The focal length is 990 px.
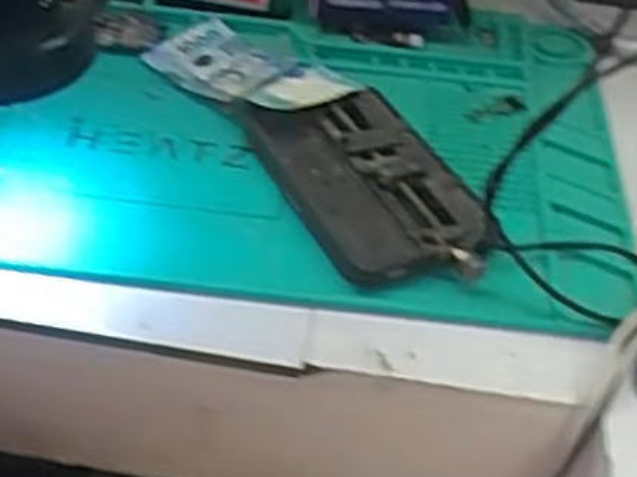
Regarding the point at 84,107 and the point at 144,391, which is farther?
the point at 84,107

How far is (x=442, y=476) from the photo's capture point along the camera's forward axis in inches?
19.51

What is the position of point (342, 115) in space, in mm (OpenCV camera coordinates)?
(14, -71, 571)

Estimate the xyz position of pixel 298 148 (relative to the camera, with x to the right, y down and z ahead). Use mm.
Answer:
(-11, -50, 555)

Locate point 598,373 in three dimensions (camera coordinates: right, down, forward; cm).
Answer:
(12.9, 6.2, 45.9)

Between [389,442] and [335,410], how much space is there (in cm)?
3.3

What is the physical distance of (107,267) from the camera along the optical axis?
1.615ft

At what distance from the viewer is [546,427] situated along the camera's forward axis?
459 millimetres

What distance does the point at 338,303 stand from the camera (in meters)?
0.483

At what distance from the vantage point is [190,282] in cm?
48.7

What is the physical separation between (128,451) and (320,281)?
5.53 inches

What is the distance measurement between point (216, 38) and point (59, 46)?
238 millimetres

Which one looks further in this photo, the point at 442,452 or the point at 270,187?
the point at 270,187

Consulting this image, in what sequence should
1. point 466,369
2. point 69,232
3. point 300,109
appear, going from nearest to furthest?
point 466,369, point 69,232, point 300,109

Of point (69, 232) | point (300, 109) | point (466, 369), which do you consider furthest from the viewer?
point (300, 109)

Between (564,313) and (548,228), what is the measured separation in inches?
2.70

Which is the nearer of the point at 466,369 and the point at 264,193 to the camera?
the point at 466,369

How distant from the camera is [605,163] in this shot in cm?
58.3

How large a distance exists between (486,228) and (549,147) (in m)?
0.116

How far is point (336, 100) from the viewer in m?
0.572

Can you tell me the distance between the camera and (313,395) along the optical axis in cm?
46.9

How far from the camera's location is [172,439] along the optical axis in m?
0.510

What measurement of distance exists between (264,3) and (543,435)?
0.354 meters
